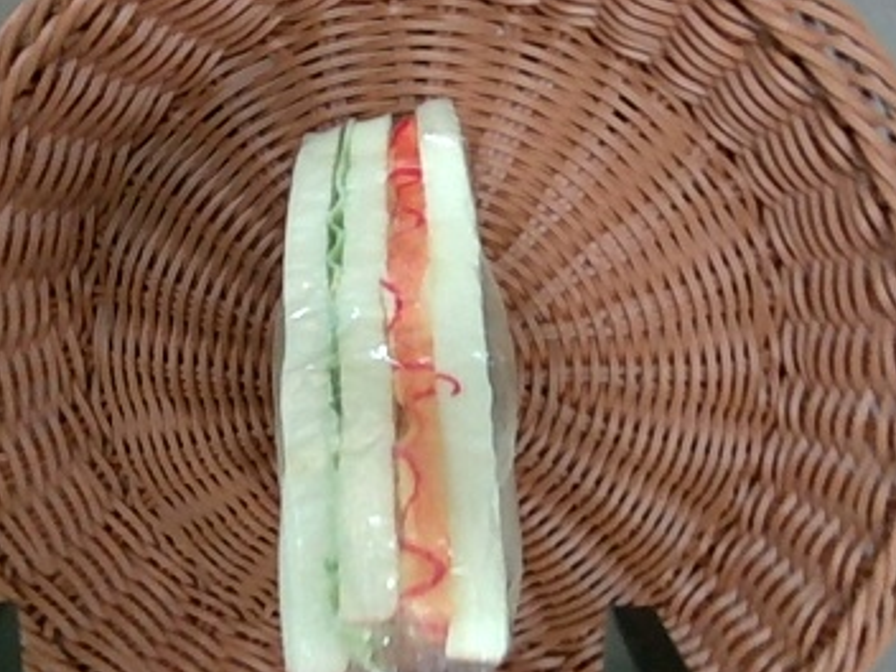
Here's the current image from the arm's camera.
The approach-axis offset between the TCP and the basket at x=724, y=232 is 5.5 inches.
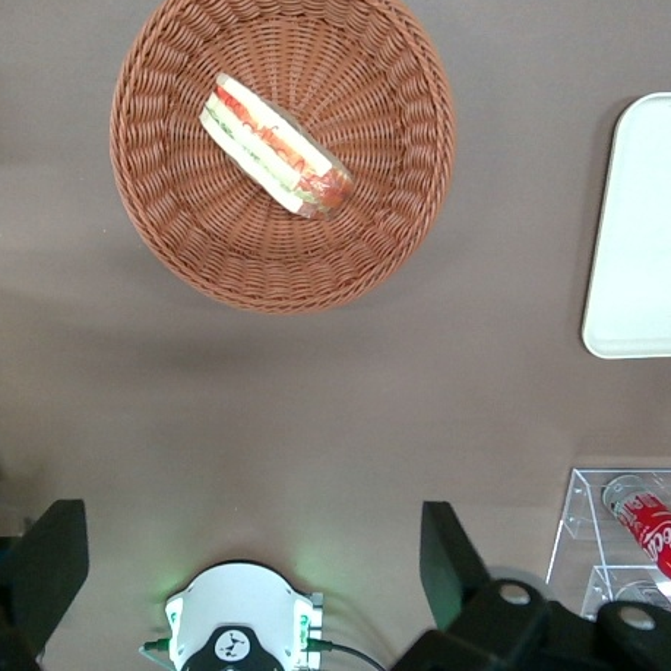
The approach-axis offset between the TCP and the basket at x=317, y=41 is 14.6 inches.
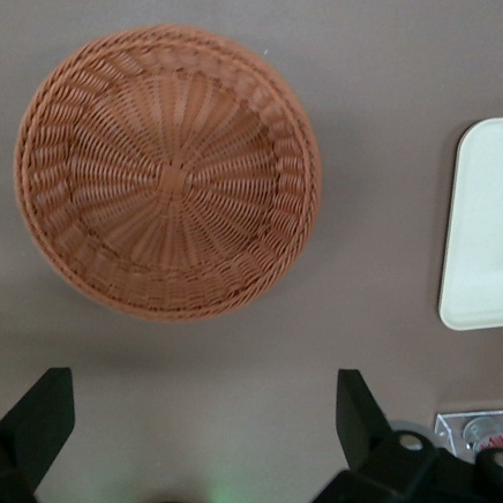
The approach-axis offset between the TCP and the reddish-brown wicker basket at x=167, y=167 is 12.7 inches.
